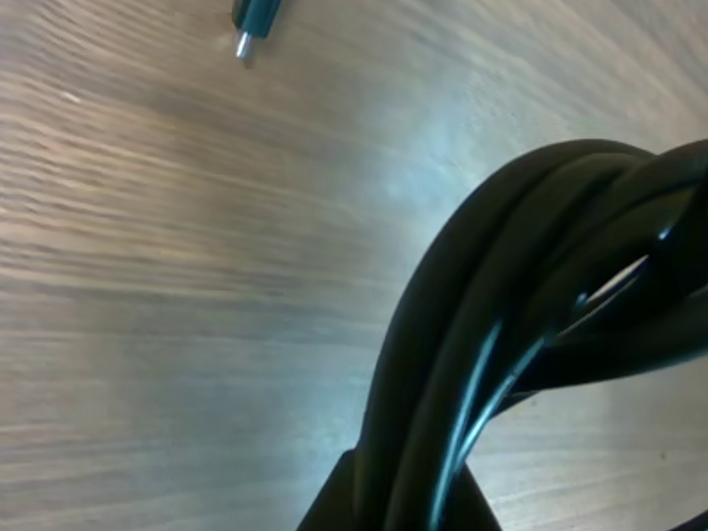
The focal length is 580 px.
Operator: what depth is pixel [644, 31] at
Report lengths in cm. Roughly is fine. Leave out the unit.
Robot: 26
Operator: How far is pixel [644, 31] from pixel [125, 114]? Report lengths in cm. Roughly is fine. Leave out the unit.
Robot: 23
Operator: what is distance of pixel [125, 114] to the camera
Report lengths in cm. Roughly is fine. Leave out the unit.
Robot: 16
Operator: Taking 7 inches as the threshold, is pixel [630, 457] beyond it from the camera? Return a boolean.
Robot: true
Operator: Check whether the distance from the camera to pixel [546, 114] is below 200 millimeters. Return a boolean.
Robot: false
